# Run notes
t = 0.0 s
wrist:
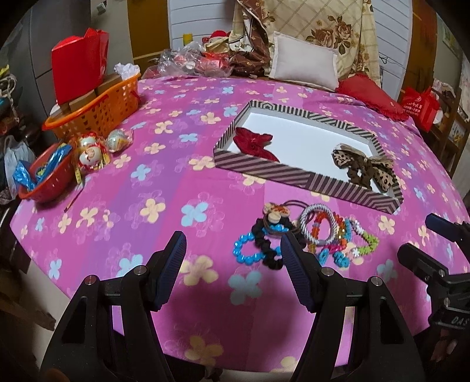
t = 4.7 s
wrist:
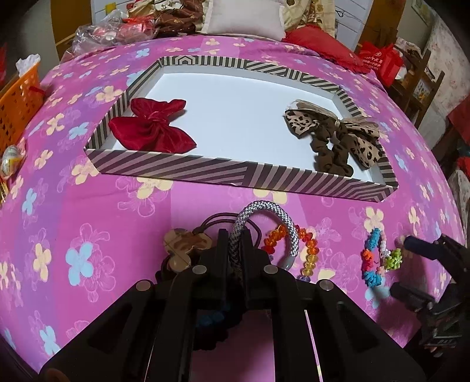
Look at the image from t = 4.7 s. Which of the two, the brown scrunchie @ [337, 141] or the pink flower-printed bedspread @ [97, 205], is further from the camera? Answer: the brown scrunchie
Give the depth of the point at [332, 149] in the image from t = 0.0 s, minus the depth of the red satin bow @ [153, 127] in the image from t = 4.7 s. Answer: 7.1 in
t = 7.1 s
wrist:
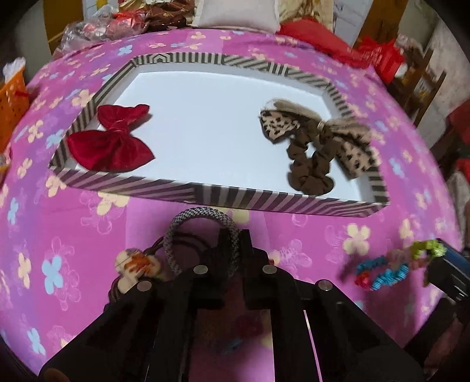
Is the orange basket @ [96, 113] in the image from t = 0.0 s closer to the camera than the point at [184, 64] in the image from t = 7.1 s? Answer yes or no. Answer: no
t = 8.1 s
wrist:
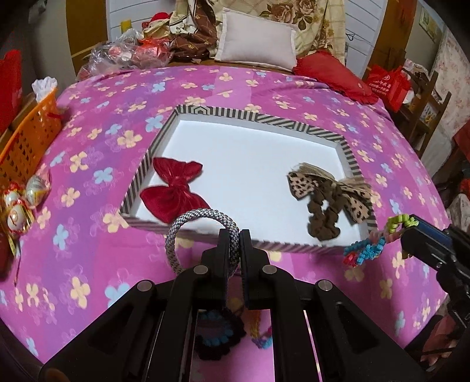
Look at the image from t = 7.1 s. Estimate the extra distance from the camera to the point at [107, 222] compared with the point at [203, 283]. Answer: 2.1 in
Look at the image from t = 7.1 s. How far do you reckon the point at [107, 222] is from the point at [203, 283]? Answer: 4.3 in
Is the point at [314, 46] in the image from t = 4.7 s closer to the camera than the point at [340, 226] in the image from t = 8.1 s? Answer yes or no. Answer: no
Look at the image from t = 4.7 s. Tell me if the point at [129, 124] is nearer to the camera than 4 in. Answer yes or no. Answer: no
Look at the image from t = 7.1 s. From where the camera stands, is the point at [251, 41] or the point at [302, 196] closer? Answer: the point at [302, 196]
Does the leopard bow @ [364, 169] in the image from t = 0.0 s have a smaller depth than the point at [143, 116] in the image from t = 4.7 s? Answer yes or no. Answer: no
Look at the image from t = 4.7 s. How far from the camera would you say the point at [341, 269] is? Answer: 5.2 in
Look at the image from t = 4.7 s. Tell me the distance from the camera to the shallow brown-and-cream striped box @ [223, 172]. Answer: 5.5 in
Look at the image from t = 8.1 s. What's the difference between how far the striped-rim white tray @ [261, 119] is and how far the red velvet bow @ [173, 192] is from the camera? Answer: 4.0 in
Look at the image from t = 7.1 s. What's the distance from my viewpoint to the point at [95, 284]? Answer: 4.0 in
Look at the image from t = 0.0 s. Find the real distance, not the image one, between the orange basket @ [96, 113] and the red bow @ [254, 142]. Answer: 14.7 in
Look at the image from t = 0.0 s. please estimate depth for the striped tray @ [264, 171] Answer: 10.3 in
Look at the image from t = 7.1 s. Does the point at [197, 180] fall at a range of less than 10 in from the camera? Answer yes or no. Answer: yes
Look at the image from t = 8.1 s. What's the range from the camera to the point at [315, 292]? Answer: 2.5 in
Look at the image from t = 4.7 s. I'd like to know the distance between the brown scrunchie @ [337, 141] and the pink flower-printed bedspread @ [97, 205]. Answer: 10.9 in
